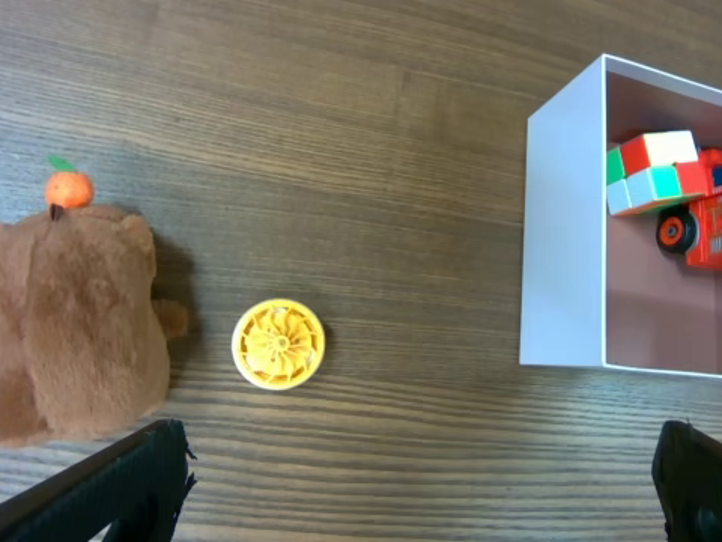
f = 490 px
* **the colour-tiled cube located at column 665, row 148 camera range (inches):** 14
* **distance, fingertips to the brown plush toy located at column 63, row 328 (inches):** 7
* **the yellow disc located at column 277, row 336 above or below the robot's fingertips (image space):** above
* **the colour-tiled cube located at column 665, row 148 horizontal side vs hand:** right
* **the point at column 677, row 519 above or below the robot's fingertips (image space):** below
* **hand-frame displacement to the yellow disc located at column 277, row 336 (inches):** left 3, down 3 and forward 6
